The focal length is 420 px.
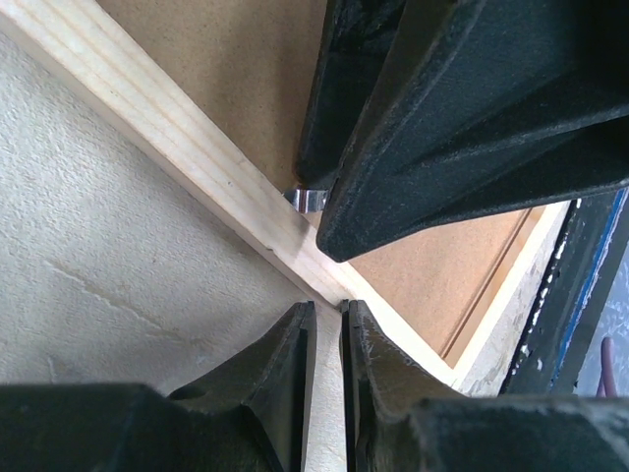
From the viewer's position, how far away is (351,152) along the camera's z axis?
0.091 meters

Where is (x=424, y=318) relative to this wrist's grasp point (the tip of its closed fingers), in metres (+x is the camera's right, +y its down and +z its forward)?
(0.045, 0.011, 0.043)

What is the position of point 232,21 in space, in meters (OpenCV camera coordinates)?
(-0.022, -0.057, 0.115)

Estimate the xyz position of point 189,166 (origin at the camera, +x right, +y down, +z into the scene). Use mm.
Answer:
(-30, -17, 107)

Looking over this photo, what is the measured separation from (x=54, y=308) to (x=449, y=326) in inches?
6.43

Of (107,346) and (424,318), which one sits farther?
(424,318)

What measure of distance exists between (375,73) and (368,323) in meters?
0.067

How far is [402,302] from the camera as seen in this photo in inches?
7.05

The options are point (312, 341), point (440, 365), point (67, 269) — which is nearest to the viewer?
point (67, 269)

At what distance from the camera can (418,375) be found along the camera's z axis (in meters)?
0.081

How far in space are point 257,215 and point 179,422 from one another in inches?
3.22

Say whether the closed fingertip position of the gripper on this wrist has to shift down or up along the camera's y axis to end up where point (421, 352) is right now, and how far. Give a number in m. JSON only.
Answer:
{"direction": "down", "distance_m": 0.024}

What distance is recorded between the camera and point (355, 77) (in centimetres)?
11.0

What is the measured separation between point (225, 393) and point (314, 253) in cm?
6.8

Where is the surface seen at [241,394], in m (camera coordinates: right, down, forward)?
(-0.012, 0.026, 0.071)

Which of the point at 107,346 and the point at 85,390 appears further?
the point at 107,346

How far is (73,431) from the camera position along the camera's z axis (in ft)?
0.107

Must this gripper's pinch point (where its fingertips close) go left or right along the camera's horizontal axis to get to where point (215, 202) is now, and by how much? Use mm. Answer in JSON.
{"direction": "left", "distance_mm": 31}

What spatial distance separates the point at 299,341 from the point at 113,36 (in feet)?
0.262

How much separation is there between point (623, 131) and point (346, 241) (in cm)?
6.6

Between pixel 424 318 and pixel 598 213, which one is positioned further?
pixel 598 213

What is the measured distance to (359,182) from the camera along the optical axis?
9.2 centimetres

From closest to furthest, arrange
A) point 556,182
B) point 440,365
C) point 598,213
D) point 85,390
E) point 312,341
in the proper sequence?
point 85,390 < point 556,182 < point 312,341 < point 440,365 < point 598,213

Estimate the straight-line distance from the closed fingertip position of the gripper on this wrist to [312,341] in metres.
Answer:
0.016

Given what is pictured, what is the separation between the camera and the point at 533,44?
2.82 inches

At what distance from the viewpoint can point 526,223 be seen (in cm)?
22.4

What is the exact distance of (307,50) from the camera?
12.9 centimetres
